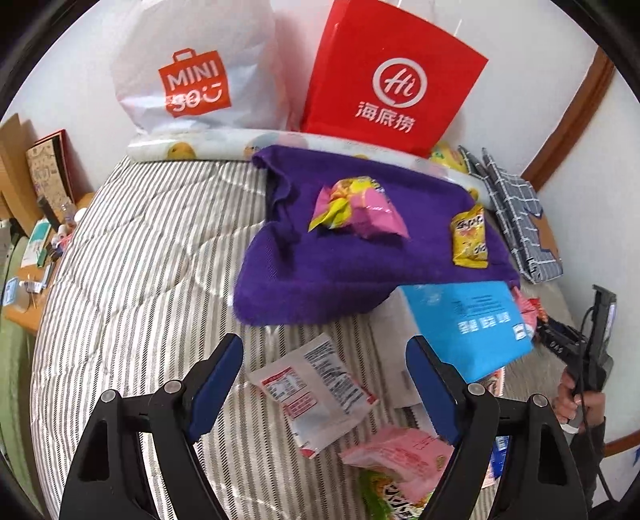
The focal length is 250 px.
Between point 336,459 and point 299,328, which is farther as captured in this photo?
point 299,328

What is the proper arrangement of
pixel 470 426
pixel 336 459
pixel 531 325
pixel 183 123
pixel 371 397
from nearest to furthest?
pixel 470 426 < pixel 336 459 < pixel 371 397 < pixel 531 325 < pixel 183 123

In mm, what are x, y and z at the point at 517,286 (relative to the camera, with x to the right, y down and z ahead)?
(260, 18, 260)

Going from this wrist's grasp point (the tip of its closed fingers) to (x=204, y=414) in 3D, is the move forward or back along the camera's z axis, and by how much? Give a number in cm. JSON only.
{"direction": "back", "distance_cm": 6.5}

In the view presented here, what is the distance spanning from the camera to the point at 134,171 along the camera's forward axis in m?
0.24

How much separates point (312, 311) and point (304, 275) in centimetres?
4.3

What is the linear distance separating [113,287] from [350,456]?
0.778ft

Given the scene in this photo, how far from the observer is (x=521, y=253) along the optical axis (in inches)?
13.92

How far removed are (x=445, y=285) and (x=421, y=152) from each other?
0.30m

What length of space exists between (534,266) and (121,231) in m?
0.61

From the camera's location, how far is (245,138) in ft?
0.89

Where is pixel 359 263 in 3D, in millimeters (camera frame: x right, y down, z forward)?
(35, -9, 247)

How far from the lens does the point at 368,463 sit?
0.401 ft

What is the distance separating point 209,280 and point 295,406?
0.12 meters

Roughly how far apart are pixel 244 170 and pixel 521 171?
30.76 inches

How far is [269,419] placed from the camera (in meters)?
0.15

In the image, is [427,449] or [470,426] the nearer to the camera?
[470,426]

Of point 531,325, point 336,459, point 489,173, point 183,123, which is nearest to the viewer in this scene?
point 336,459

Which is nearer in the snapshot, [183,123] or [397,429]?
[397,429]

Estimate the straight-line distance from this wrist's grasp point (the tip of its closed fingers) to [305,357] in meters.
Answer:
0.06

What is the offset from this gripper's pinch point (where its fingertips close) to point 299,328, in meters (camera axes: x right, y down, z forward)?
(-0.021, 0.010, 0.065)

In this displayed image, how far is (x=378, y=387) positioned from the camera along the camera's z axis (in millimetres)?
183

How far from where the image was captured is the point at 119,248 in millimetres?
184

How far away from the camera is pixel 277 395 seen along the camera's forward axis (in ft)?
0.52

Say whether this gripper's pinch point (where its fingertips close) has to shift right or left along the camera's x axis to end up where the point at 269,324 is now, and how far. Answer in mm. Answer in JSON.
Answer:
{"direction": "left", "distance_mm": 43}

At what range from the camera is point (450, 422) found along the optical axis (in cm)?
6.2

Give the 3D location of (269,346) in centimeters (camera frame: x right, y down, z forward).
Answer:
(-4.3, 5.7, 18.1)
